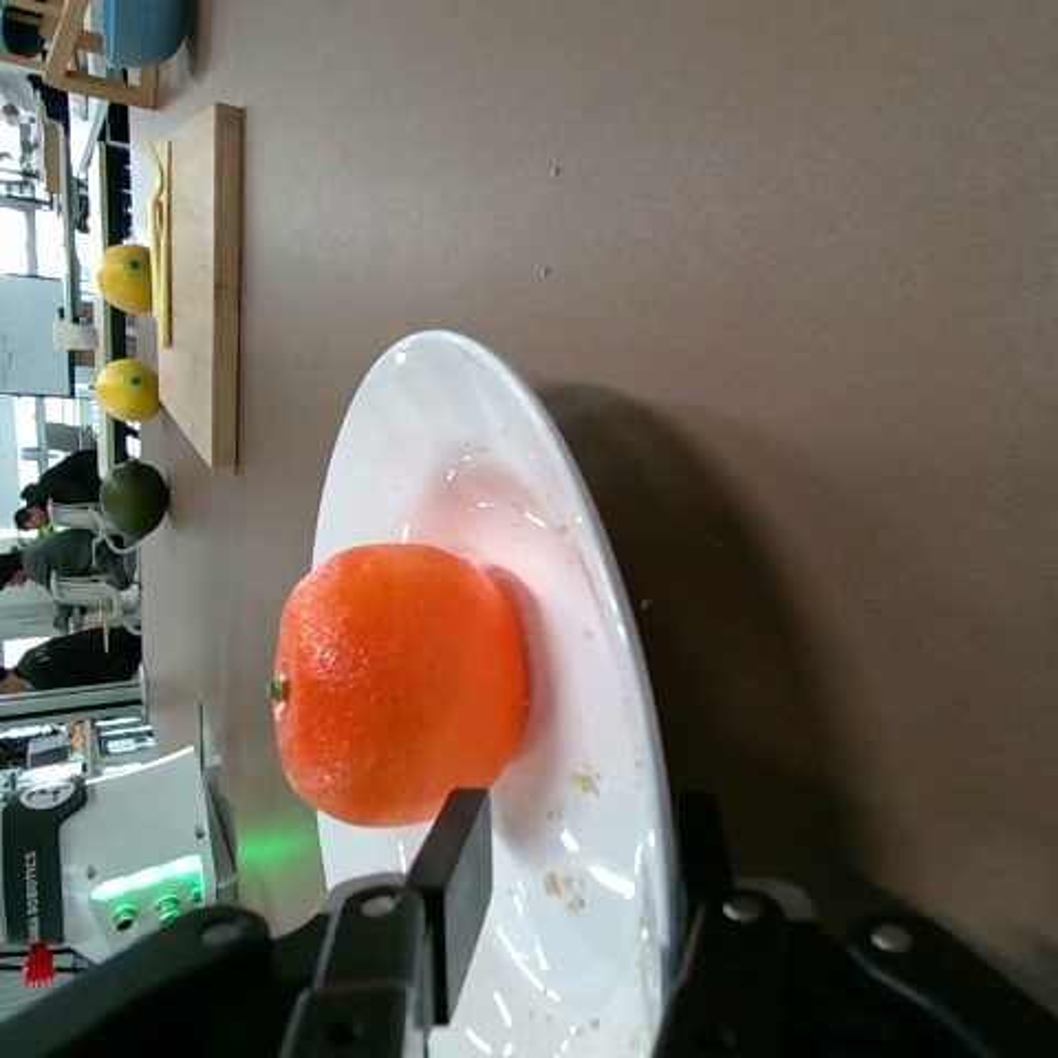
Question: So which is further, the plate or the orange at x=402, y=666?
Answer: The plate.

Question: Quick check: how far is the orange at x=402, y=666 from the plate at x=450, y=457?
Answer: 6.1 centimetres.

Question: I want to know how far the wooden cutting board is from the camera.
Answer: 57.7 centimetres.

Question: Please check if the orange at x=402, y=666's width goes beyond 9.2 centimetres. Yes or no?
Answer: No.

